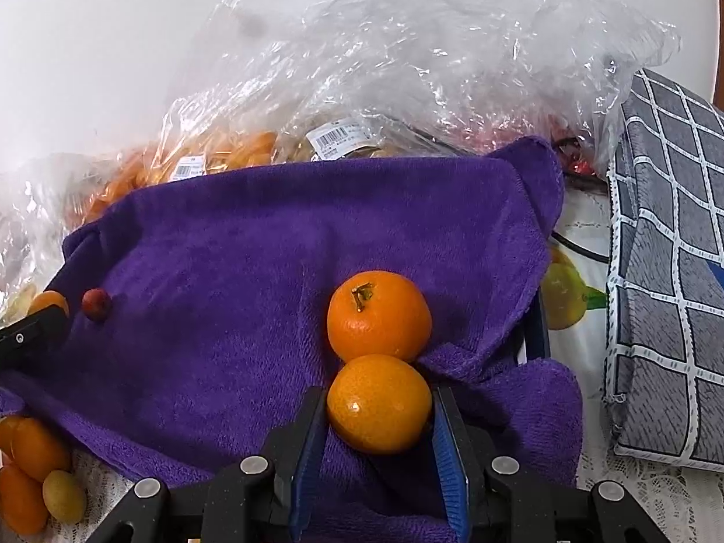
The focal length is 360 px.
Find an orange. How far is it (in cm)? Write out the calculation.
Location: (377, 312)
Edges: (327, 316), (430, 316)
Apparent size = 430 - 327 = 103 px
Actual size ≈ 4.1 cm
Depth = focal length · actual size / apparent size = 360 · 4.1 / 103 = 14.3 cm
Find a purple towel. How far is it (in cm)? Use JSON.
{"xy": [221, 273], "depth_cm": 21.5}
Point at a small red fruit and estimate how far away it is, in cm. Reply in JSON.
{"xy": [95, 305], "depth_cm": 19.4}
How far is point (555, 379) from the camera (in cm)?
10.4
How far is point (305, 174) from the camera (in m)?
0.23
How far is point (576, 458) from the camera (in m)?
0.09
